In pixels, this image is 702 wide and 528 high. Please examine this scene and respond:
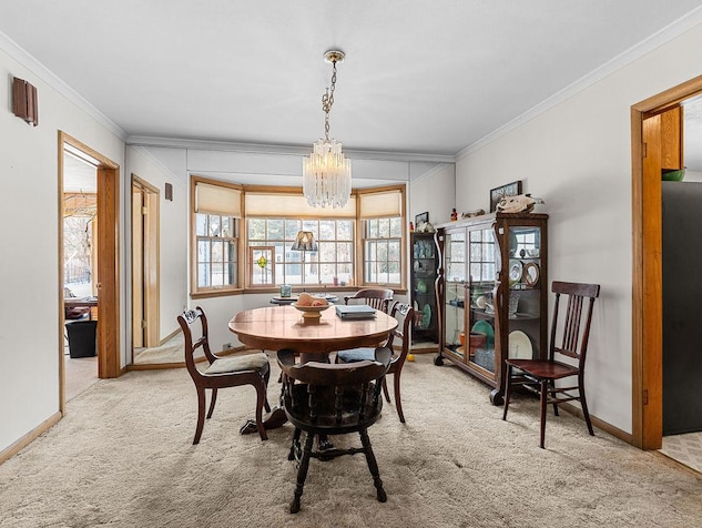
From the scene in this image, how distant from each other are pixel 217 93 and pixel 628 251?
323 centimetres

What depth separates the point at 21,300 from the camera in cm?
253

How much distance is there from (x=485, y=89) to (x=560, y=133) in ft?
2.41

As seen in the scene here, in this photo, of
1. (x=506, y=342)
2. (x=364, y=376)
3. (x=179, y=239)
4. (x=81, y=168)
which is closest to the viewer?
(x=364, y=376)

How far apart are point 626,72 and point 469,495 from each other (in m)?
2.79

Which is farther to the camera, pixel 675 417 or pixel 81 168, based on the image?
pixel 81 168

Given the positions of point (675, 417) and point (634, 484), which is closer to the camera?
point (634, 484)

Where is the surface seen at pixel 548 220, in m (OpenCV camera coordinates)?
(1.70, -0.38, 3.33)

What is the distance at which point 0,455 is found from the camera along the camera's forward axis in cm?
230

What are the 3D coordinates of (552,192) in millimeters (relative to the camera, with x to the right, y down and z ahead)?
(1704, -603, 3272)

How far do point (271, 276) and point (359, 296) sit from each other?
2.01 m

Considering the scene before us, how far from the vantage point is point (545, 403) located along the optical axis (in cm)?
252

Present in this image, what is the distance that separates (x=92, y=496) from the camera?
1.99m

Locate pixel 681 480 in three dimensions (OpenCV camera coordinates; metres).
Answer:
(1.80, 1.18, 2.10)

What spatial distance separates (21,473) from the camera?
2.21 meters

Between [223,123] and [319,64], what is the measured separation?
1583 mm

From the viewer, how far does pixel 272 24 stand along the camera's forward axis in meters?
2.21

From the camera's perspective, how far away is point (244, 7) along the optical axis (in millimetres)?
2052

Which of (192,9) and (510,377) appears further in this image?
(510,377)

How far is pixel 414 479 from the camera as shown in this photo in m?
2.11

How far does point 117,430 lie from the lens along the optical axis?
2.73 m

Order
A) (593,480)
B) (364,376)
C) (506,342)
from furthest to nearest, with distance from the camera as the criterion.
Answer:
(506,342) → (593,480) → (364,376)

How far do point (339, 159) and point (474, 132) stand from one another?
192 cm
